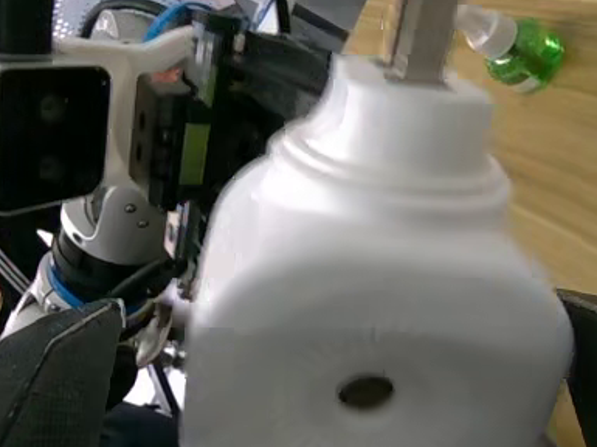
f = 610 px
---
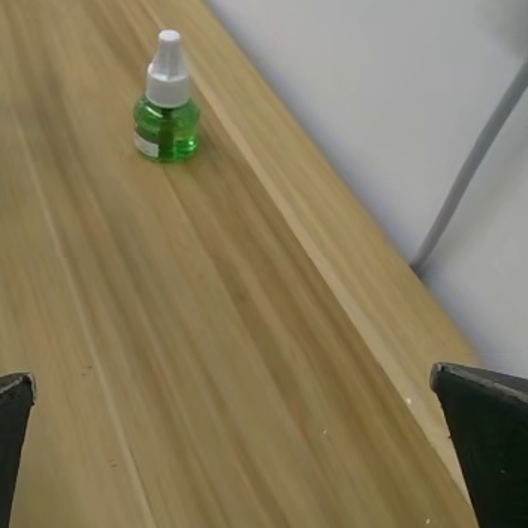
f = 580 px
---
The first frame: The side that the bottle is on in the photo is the right.
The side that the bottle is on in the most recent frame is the left.
